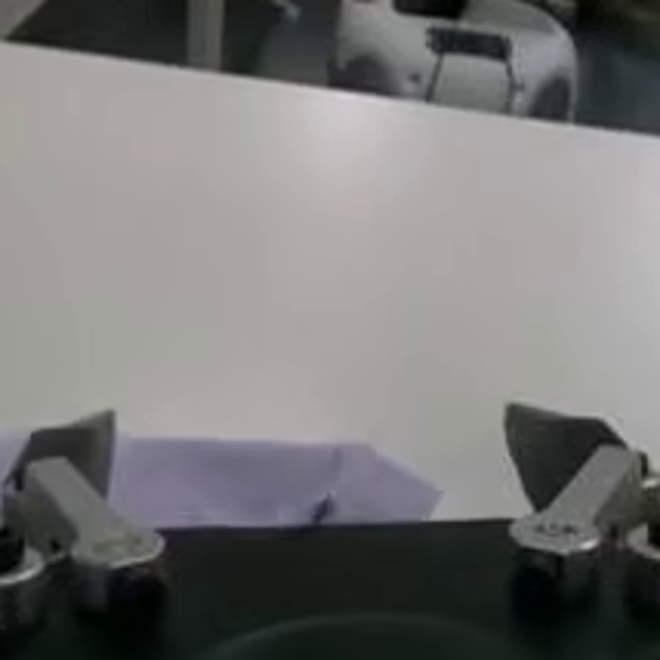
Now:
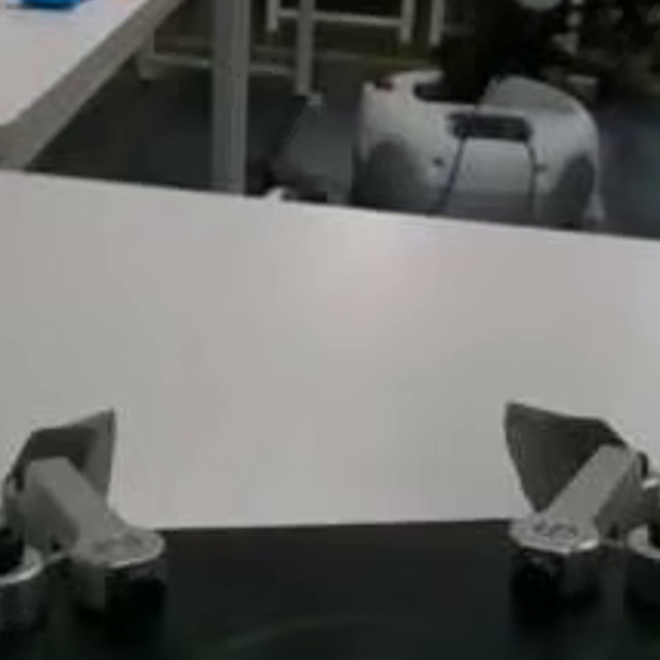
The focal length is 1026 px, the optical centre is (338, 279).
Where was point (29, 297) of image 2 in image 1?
[4, 159]
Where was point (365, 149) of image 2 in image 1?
[341, 62]
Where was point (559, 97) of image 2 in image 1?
[539, 16]
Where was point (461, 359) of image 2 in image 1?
[442, 234]
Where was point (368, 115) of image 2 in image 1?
[346, 28]
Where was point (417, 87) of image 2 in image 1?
[397, 0]
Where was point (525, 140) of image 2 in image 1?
[504, 58]
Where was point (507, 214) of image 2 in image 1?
hidden
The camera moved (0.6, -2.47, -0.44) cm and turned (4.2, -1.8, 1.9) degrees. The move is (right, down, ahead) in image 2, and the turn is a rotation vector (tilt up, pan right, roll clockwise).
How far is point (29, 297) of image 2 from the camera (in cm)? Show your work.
Same point in image 1: (4, 159)
Lens distortion: small
Corrected for the turn = (4, 159) rotated by (-4.2, 1.8, -1.9) degrees = (39, 246)
Parallax in y = 246 - 297 = -51 px
Pixels from centre = 246 - 279 = -33 px
Depth = (focal length · move down - pixels from centre · move ahead) / parallax = (1026 · (-2.47) - (-33) · (-0.44)) / (-51) = (-2534.22 - 14.52) / (-51) = -2548.74 / (-51) = 50.0 cm
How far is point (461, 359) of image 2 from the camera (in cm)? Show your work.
Same point in image 1: (442, 234)
Lens distortion: small
Corrected for the turn = (442, 234) rotated by (-4.2, 1.8, -1.9) degrees = (474, 305)
Parallax in y = 305 - 359 = -54 px
Pixels from centre = 305 - 279 = 26 px
Depth = (focal length · move down - pixels from centre · move ahead) / parallax = (1026 · (-2.47) - 26 · (-0.44)) / (-54) = (-2534.22 - (-11.44)) / (-54) = -2522.78 / (-54) = 46.7 cm
